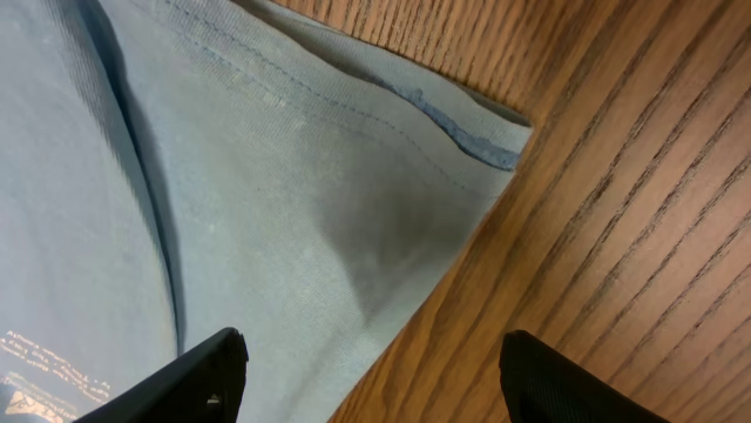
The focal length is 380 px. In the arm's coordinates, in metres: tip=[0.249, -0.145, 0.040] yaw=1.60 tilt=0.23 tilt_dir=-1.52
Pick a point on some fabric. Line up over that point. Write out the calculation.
Fabric: pixel (235, 176)
Going straight down, the gripper lands at: (404, 249)
Error right in the image ≈ -0.066 m
Error up in the image ≈ 0.022 m
Image right, in the arm's axes = (cos(yaw), sin(yaw)) = (cos(1.60), sin(1.60)) = (-0.029, 1.000)
Image up, in the arm's axes = (-sin(yaw), cos(yaw)) = (-1.000, -0.029)
Move = error right × image right + error up × image up = -0.066 × (-0.029, 1.000) + 0.022 × (-1.000, -0.029) = (-0.020, -0.067) m
Goal = tip + move = (0.249, -0.145) + (-0.020, -0.067) = (0.229, -0.212) m
Length of the move = √((-0.020)² + (-0.067)²) = 0.070 m
Lined up already (within 0.02 m)? 0.070 ≥ 0.02, so no
